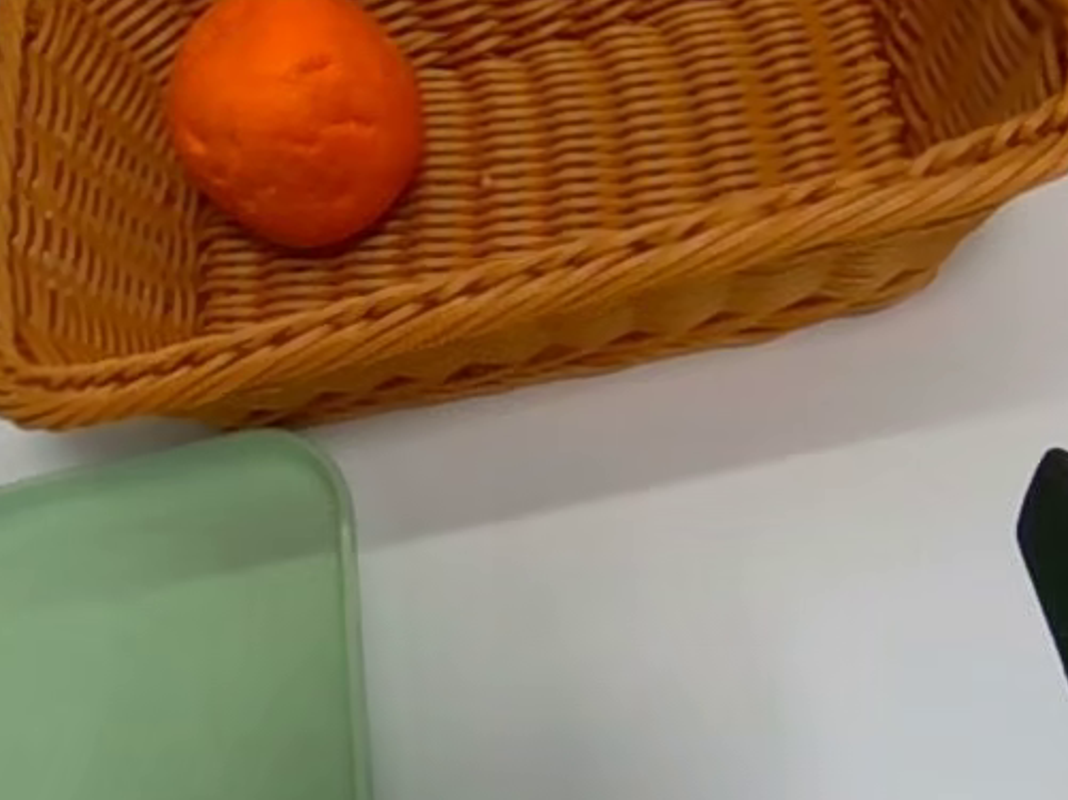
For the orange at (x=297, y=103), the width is 3 inches.
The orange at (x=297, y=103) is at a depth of 15 inches.
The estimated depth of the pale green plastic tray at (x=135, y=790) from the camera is 16 inches.
